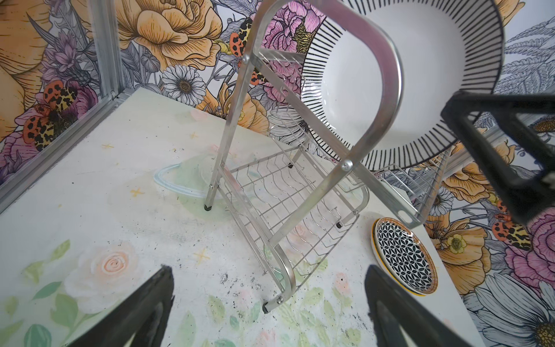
From where this photo was taken, how far away is pixel (193, 241)? Give it in centimetres. Just the number. Answer: 39.4
How far is pixel (348, 159) from where the picture was taken? Give it in centimetres. Just the number. Answer: 17.0
Which object has the greater depth, pixel (454, 133) or pixel (52, 287)? Answer: pixel (52, 287)
Find the distance between pixel (193, 241) and pixel (454, 133). Give it in centimetres. Just the number. Answer: 41.7
How far from the camera would you say pixel (305, 315) is? Give it in centimetres. Just the number. Answer: 39.3
Compared with pixel (436, 101), is pixel (44, 204) farther from the camera? Write 1 for yes and 0 for no. Answer: 1
